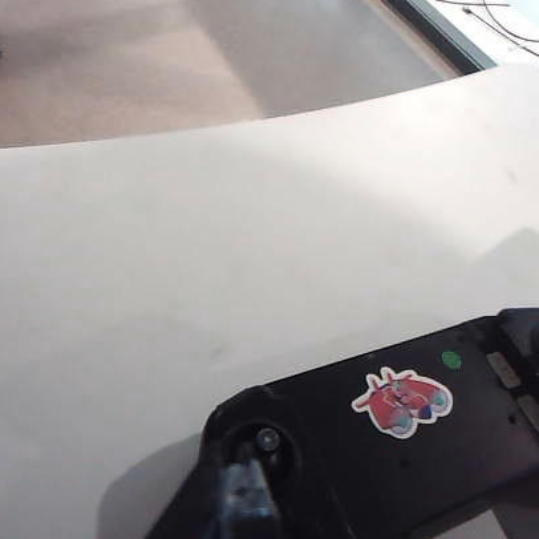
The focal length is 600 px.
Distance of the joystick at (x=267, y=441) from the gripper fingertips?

16.7 cm

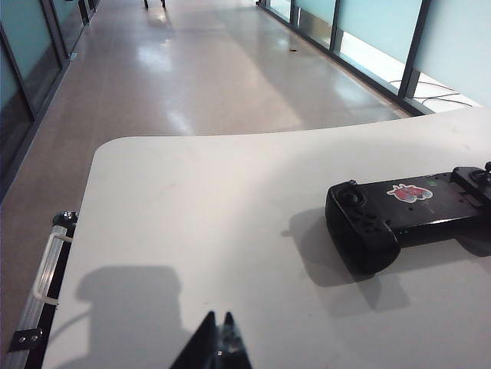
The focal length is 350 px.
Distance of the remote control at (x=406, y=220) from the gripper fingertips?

32.4 cm

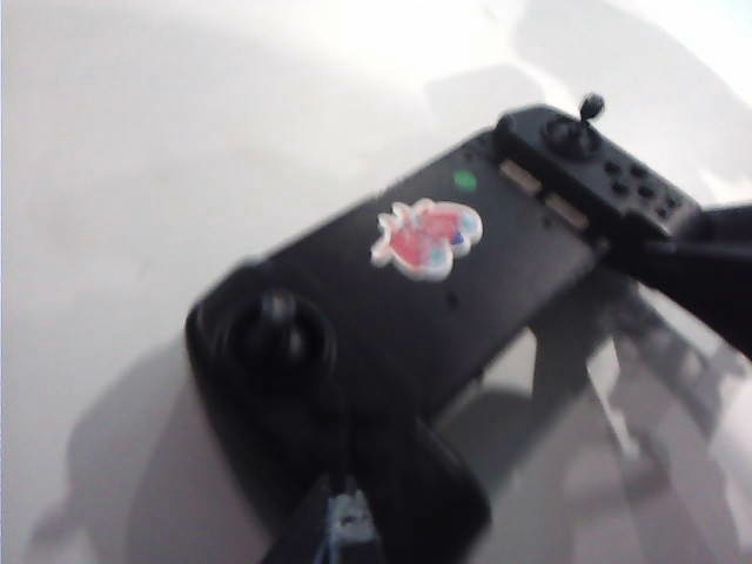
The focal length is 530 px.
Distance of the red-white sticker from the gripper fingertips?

12.8 cm

